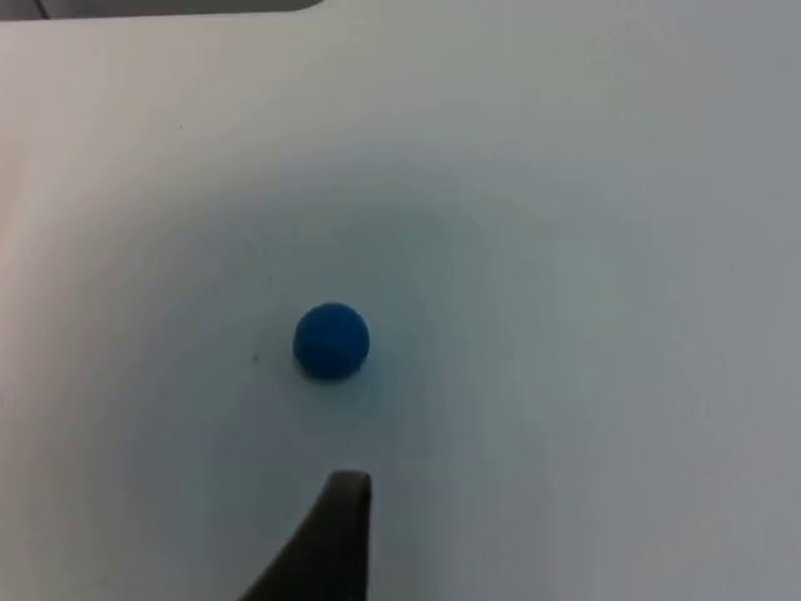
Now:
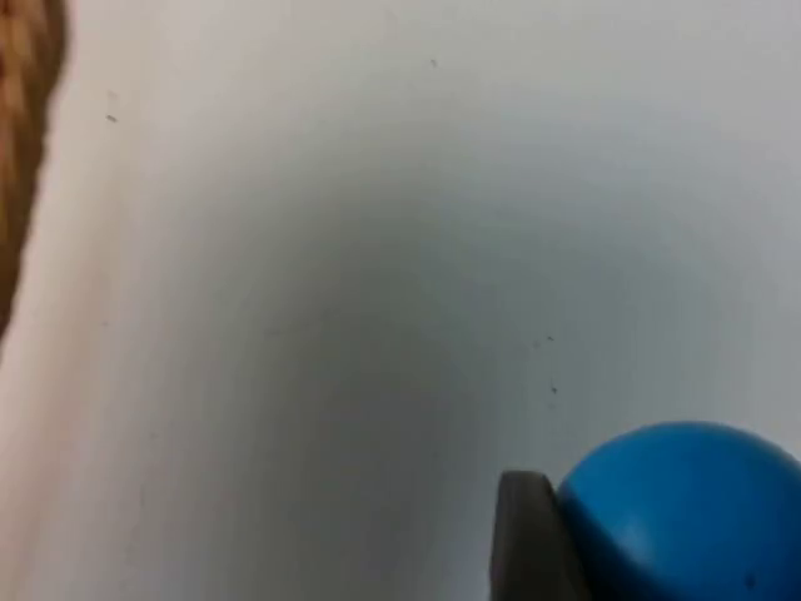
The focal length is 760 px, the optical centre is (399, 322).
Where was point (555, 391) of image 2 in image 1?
[274, 286]
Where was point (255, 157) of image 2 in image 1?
[71, 200]
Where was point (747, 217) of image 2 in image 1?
[374, 173]
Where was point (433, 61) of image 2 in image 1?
[177, 132]
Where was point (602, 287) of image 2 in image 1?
[295, 225]
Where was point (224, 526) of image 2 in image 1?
[67, 407]
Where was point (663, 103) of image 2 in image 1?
[316, 127]
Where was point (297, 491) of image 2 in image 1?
[114, 377]
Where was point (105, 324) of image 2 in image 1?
out of view
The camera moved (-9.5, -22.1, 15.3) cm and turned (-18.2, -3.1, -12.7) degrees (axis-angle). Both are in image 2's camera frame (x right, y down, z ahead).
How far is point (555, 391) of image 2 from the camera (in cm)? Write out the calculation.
In image 1: (274, 286)
Lens distortion: small
Corrected for the turn = (274, 286) rotated by (18.2, 3.1, 12.7) degrees = (348, 10)
Parallax in y = 10 - 391 = -381 px
Pixels from centre = 10 - 322 = -312 px
Depth = (focal length * move down - pixels from centre * move ahead) / parallax = (760 * (-22.1) - (-312) * 15.3) / (-381) = (-16796 - (-4773.6)) / (-381) = -12022.4 / (-381) = 31.6 cm
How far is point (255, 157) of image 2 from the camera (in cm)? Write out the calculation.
In image 1: (71, 200)
Lens distortion: small
Corrected for the turn = (71, 200) rotated by (18.2, 3.1, 12.7) degrees = (148, -139)
Parallax in y = -139 - 157 = -296 px
Pixels from centre = -139 - 322 = -461 px
Depth = (focal length * move down - pixels from centre * move ahead) / parallax = (760 * (-22.1) - (-461) * 15.3) / (-296) = (-16796 - (-7053.3)) / (-296) = -9742.7 / (-296) = 32.9 cm
